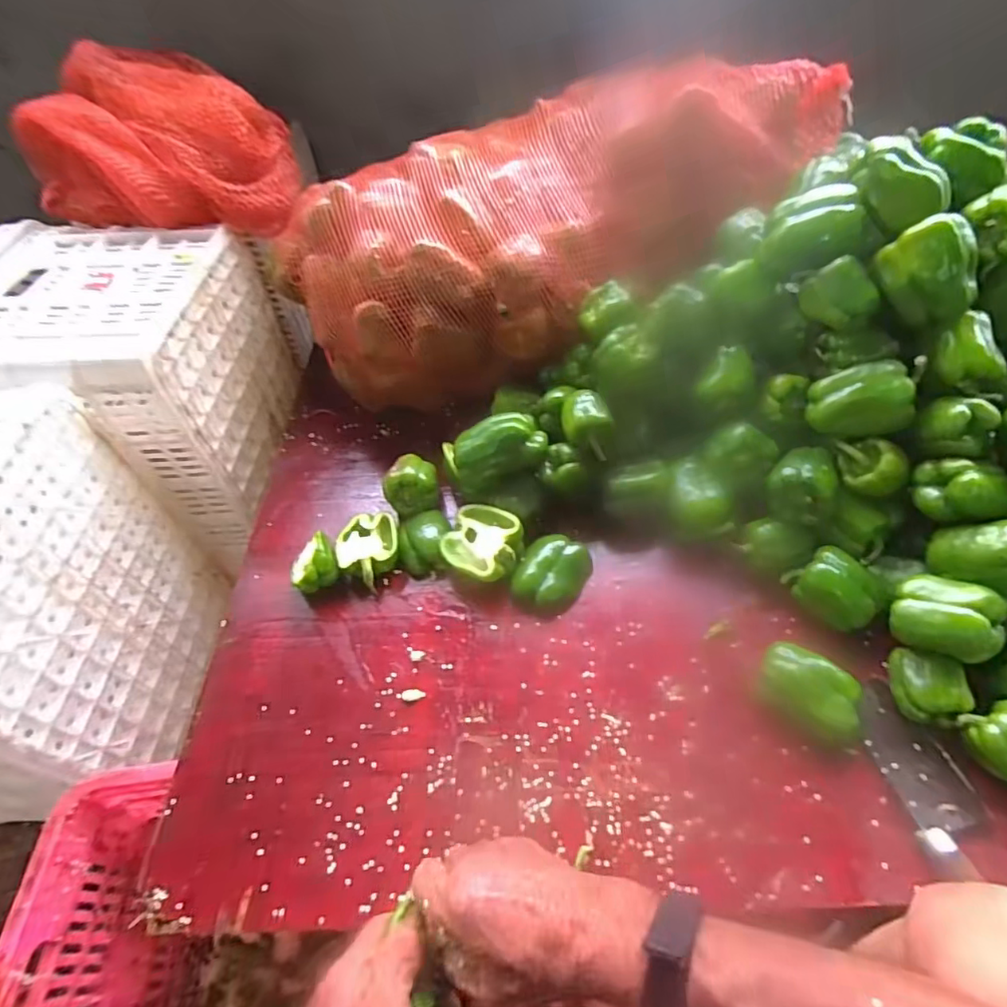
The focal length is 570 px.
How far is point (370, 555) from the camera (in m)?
0.68
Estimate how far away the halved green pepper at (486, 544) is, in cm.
67.3
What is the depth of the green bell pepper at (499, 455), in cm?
68.5
